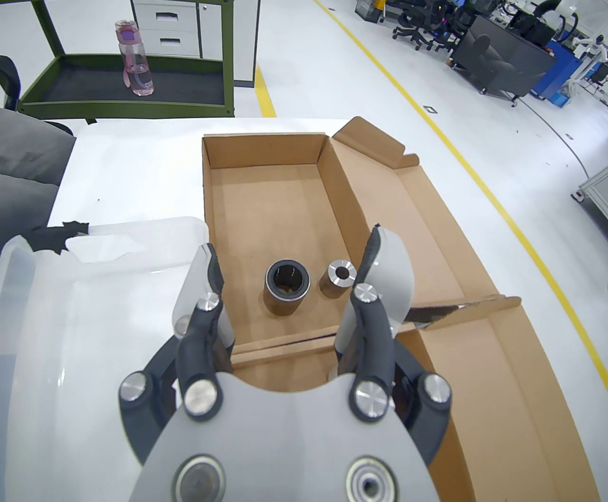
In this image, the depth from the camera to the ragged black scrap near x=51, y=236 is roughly 217 mm.
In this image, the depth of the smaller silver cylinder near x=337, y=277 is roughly 287 mm.
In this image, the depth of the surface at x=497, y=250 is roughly 1264 mm.
